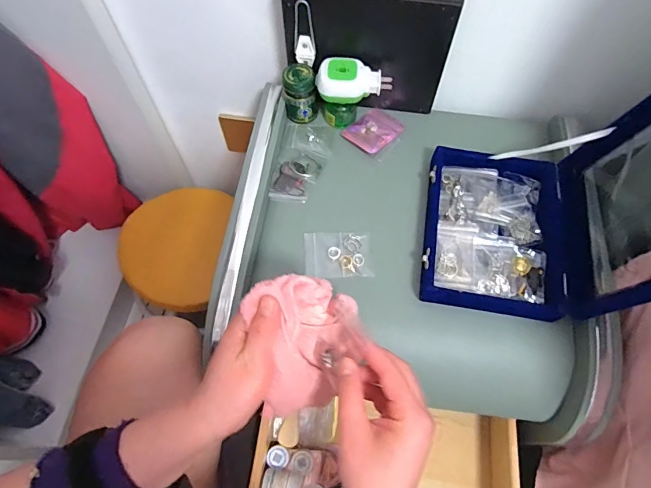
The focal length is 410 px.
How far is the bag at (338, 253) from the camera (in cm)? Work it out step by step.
Edge pixels: (304, 255), (369, 255)
True size: about 7.6 cm
Size in the image = 369 - 304 = 65 px
Depth = focal length * true size / size in the image = 410 * 7.6 / 65 = 47.9 cm
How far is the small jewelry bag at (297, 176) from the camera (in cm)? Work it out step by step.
Edge pixels: (301, 151), (283, 200)
True size: about 6.8 cm
Size in the image = sqrt((301 - 283)^2 + (200 - 151)^2) = 52 px
Depth = focal length * true size / size in the image = 410 * 6.8 / 52 = 53.6 cm
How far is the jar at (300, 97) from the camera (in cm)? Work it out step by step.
Edge pixels: (296, 62), (304, 124)
True size: about 8.4 cm
Size in the image = sqrt((304 - 296)^2 + (124 - 62)^2) = 63 px
Depth = focal length * true size / size in the image = 410 * 8.4 / 63 = 54.7 cm
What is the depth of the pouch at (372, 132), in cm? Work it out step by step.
Edge pixels: (355, 146), (392, 116)
True size: about 6.6 cm
Size in the image = sqrt((392 - 355)^2 + (146 - 116)^2) = 48 px
Depth = focal length * true size / size in the image = 410 * 6.6 / 48 = 56.4 cm
